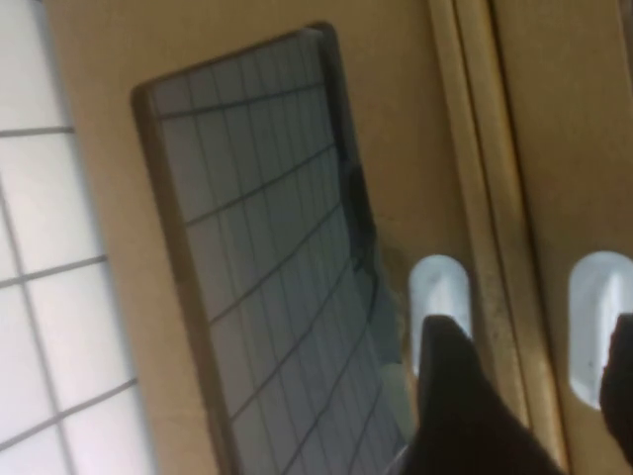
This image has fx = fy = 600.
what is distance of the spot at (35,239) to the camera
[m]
0.225 metres
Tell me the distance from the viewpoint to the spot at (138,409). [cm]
25.2 centimetres
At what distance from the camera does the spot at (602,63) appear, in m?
0.133 metres
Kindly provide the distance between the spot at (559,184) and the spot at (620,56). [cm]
3.0 centimetres
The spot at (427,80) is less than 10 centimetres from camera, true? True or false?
false
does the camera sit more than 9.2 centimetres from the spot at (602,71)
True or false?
true
